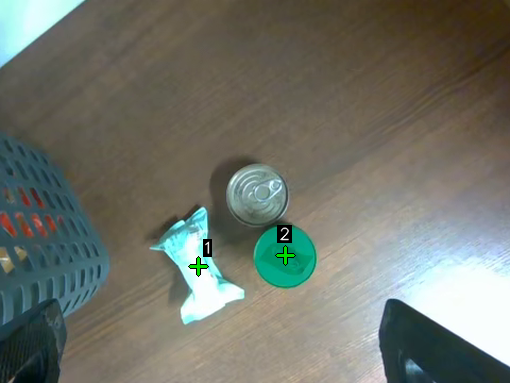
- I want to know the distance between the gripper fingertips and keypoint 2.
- 27.6 cm
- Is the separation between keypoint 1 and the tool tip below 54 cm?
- yes
